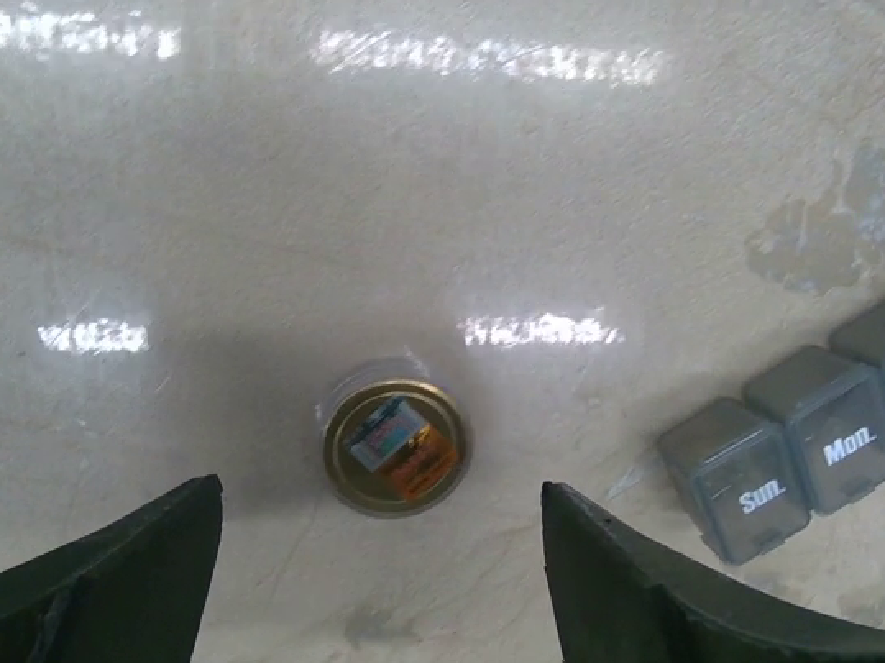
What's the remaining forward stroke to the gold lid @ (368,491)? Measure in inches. 0.3
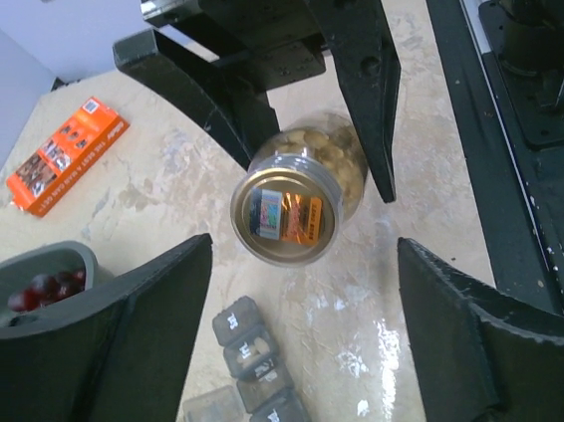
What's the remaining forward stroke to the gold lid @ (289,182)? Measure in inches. 0.4
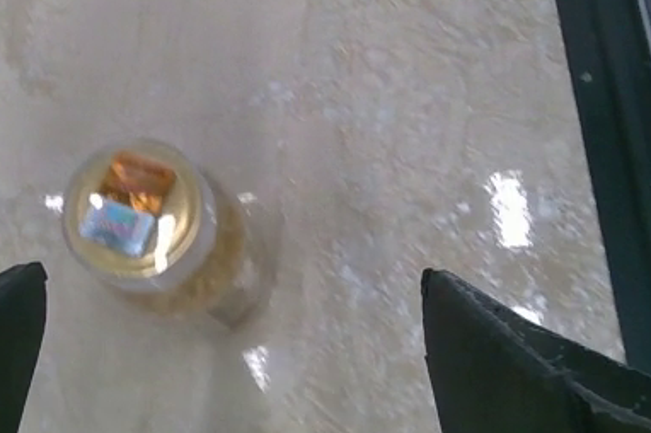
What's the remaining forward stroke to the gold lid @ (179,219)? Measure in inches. 1.0
